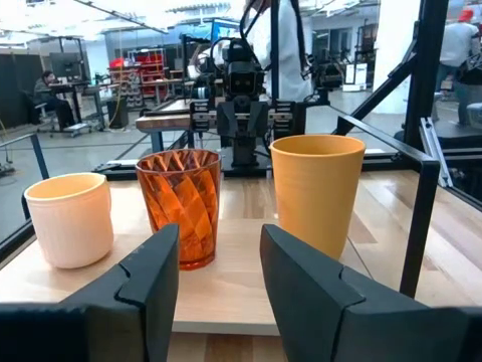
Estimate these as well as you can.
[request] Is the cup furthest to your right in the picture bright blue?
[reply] No, the cup furthest to the right is yellow-orange.
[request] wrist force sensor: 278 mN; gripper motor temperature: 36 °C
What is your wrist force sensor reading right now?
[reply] My wrist force sensor reads 278 mN.
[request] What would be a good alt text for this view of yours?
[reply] A robot gripper facing three warm-coloured cups on a wooden tabletop in a busy lab.
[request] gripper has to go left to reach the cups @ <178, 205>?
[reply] yes
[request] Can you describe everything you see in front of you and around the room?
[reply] My two dark gripper fingers point toward a light wooden surface where three cups stand in a row: a pale peach one, a translucent orange-red one and a solid yellow-orange one. Behind them is dark robotic equipment on a black frame. The background is a bright workshop or lab with a person seated at a desk on the left and other people partly visible further back.
